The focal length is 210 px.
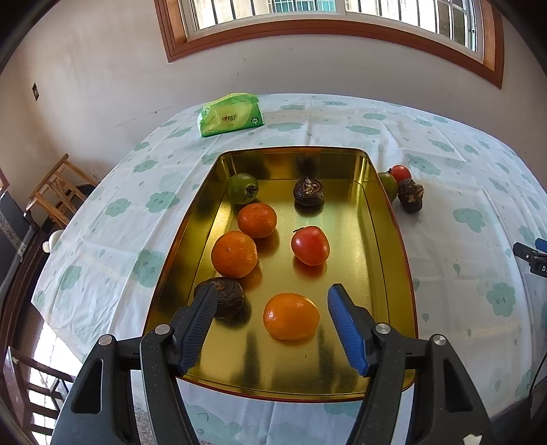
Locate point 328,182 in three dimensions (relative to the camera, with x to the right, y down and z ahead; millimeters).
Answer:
(70, -62, 252)

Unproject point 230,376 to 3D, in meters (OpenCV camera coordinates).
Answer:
(-0.032, 0.110, 0.132)

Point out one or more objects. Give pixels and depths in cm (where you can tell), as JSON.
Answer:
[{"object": "green tomato", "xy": [243, 188], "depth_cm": 22.3}, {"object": "gold tin tray", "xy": [393, 260], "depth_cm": 14.5}, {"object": "red tomato", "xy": [310, 245], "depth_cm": 17.0}, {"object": "green tissue pack", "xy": [231, 115], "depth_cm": 37.2}, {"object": "green fruit", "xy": [387, 185]}, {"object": "wooden chair", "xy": [56, 190]}]

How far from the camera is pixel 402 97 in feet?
1.934

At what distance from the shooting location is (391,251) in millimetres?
152

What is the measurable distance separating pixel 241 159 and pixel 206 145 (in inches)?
7.02

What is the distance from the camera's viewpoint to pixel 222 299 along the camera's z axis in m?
0.144

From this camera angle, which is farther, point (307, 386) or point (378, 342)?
point (307, 386)

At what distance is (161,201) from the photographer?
277 millimetres

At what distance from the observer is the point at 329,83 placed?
2.117 ft

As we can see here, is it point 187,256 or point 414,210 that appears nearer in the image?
point 187,256

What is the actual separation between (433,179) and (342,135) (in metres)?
0.180

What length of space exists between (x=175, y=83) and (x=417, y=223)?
3.575 ft

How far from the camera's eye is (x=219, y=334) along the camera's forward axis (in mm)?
155

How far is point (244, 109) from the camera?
0.364 metres

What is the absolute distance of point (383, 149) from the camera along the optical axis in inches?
11.80

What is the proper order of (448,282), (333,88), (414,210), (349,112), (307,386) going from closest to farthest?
1. (307,386)
2. (448,282)
3. (414,210)
4. (349,112)
5. (333,88)

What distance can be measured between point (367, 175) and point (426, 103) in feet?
2.568
